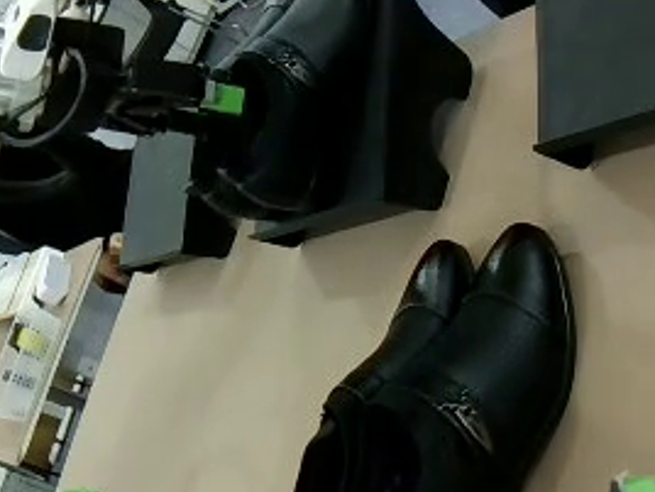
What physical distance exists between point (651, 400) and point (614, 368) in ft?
0.129

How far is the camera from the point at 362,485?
0.518 meters

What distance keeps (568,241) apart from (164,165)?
64.4 centimetres

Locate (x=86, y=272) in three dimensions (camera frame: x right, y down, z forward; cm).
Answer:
(-64.5, 7.0, 231.0)

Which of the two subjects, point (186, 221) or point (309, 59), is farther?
point (186, 221)

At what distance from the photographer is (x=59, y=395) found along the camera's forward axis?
2.172 metres

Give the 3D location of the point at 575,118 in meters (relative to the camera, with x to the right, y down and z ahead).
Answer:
(0.163, -0.084, 0.561)

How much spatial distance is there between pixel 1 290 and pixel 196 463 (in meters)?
1.881

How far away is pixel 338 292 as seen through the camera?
2.740 feet

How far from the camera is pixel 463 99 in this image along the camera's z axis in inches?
31.89

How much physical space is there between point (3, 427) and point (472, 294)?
196.5cm

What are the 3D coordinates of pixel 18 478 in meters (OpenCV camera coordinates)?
(-0.781, 0.583, 2.085)

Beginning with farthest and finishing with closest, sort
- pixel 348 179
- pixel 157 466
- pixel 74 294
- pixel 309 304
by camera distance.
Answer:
pixel 74 294, pixel 157 466, pixel 309 304, pixel 348 179

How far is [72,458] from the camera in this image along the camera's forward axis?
1.224 meters

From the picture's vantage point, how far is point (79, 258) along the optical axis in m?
2.388

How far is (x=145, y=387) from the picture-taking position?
111.9cm

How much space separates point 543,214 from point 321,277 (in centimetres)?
28.7

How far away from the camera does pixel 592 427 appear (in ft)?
1.718

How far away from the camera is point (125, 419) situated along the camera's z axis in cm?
112.1

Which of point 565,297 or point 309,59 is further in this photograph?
point 309,59

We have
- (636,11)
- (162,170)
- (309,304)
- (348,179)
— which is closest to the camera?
(636,11)

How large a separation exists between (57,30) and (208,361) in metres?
0.446

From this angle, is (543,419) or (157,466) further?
(157,466)
